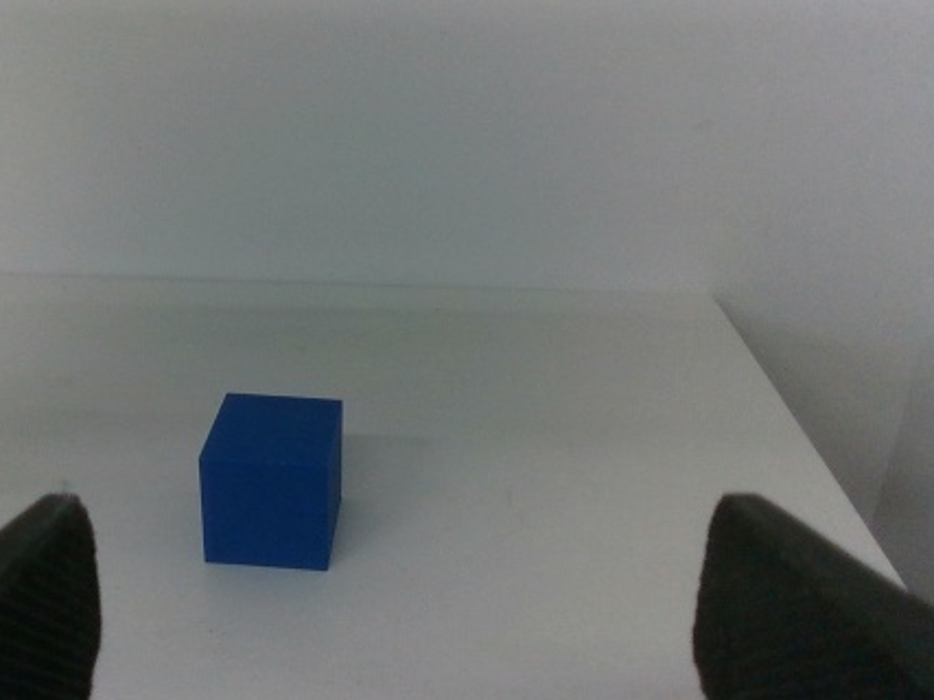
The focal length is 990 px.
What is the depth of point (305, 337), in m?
0.589
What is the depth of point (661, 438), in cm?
49.4
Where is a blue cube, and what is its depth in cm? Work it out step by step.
Position in the image: (272, 484)
Edge pixels: (265, 565), (275, 397)
Apparent size = √((275 - 265)² + (565 - 397)²) = 168 px
Physical size ≈ 6.8 cm
Depth = focal length · physical size / apparent size = 990 · 6.8 / 168 = 40.1 cm
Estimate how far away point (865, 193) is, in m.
0.625
